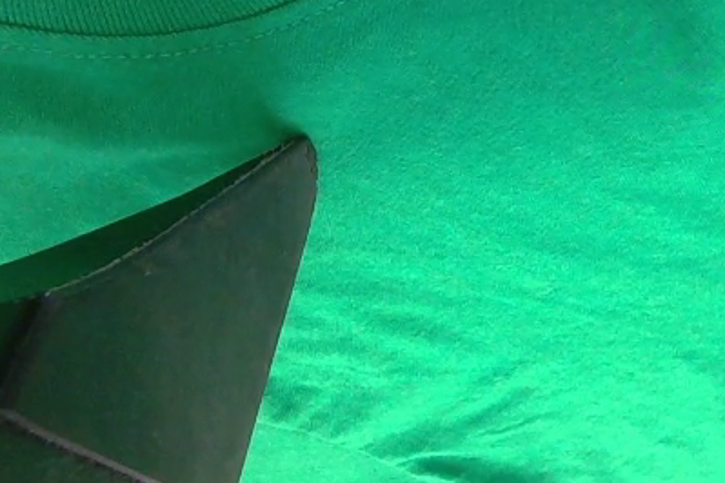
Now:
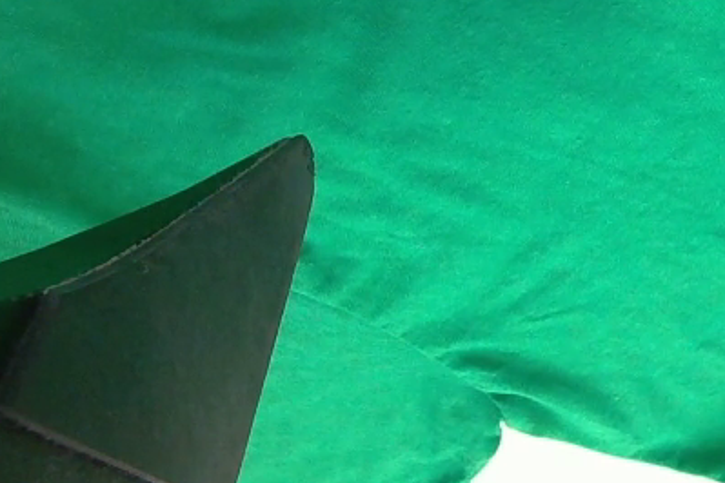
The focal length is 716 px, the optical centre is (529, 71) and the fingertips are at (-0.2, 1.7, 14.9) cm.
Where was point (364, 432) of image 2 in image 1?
out of view
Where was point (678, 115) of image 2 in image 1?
[654, 264]
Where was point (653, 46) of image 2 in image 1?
[632, 210]
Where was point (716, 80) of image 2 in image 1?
[697, 236]
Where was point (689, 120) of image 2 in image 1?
[664, 268]
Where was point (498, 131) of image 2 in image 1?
[466, 283]
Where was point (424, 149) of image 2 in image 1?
[387, 299]
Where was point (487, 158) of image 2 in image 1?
[453, 305]
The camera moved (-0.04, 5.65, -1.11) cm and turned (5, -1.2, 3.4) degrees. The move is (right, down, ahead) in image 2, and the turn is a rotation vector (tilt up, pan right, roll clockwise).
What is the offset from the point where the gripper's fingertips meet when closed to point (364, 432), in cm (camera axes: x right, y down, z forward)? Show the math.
Match in image 1: out of view, so can't triangulate
Depth by eye ≈ 24.5 cm
Right of the camera ≈ -5.7 cm
Down from the camera ≈ 12.5 cm
From the fingertips = (right, down, depth) - fingertips = (-5.7, 12.5, 24.5) - (-0.2, 1.7, 14.9) = (-5.5, 10.8, 9.6) cm
Would closing now pinch that exact spot? no
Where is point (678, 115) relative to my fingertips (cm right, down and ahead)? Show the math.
Match in image 1: (654, 264)
Lens distortion: small
Without the rotation = (654, 264) rotated by (-5, 1.2, -3.4) degrees = (687, 325)
Shift in y = 325 - 115 = 210 px
Pixels from centre = 325 - 71 = 254 px
Depth = (focal length × move down - pixels from centre × move ahead) / shift = (716 × 5.65 - 254 × (-1.11)) / 210 = (4045.4 - (-281.94)) / 210 = 4327.34 / 210 = 20.6 cm
Right of the camera = (x - centre x) × depth / focal length = (678 - 529) × 20.6 / 716 = 4.3 cm
Down from the camera = (y - centre y) × depth / focal length = (115 - 71) × 20.6 / 716 = 1.3 cm
From the fingertips = (right, down, depth) - fingertips = (4.3, 1.3, 20.6) - (-0.2, 1.7, 14.9) = (4.5, -0.4, 5.7) cm
Would closing now pinch that exact spot? no
